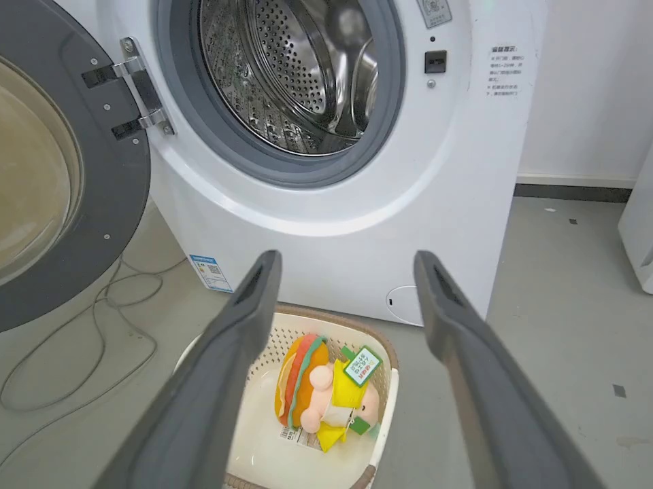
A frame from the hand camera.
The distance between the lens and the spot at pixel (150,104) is 19.8in.
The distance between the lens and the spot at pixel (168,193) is 24.2in.
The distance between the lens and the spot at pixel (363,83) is 29.1in.
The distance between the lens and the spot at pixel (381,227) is 19.4in.
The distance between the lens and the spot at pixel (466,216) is 17.0in.
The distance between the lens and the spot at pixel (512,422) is 2.4in.
